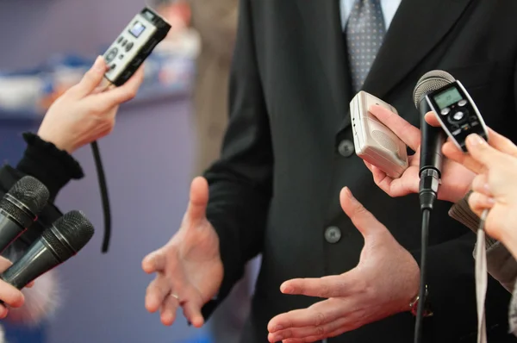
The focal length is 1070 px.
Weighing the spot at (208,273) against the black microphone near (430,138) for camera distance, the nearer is the black microphone near (430,138).
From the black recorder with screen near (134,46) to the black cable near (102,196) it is twenty-three centimetres.
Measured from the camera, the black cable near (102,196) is one hundred fifty-four centimetres away.
